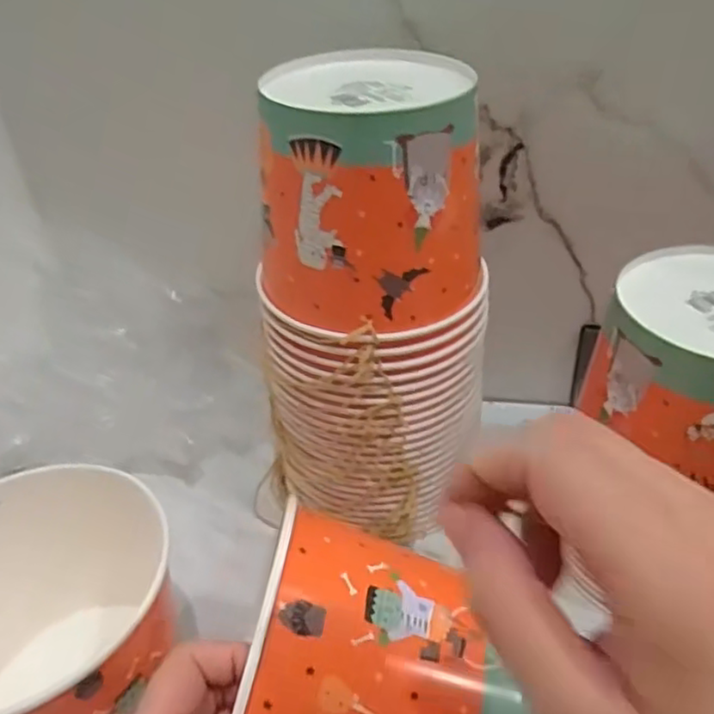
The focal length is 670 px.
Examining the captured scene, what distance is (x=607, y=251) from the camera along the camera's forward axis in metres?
0.552

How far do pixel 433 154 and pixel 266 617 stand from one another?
25.2 cm

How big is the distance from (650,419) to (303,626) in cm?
22.8

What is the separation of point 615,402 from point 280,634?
0.790 ft

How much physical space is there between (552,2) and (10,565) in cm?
53.9

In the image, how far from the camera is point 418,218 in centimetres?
38.5

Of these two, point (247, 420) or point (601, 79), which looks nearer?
point (601, 79)

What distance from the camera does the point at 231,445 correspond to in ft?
2.157

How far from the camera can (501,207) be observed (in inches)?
21.69

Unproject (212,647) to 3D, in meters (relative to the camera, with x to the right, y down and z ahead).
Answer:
(-0.062, 0.125, 0.290)

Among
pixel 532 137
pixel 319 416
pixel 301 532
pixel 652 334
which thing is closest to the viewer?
pixel 301 532

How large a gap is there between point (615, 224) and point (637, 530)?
0.428 metres

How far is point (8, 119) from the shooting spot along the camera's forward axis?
58.5 cm

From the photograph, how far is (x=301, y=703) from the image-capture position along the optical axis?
0.934 feet

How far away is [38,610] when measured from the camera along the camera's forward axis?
0.479 m

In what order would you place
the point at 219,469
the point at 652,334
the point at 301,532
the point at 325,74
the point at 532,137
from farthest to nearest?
the point at 219,469, the point at 532,137, the point at 325,74, the point at 652,334, the point at 301,532

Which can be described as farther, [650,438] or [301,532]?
[650,438]

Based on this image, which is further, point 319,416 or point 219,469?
point 219,469

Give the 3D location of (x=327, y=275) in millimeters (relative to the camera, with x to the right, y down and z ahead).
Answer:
(-18, -49, 404)

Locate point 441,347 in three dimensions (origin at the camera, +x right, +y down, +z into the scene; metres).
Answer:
(0.055, -0.006, 0.439)

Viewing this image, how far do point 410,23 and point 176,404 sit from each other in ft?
1.229

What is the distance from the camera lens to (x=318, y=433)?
470mm

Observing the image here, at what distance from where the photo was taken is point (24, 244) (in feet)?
2.013
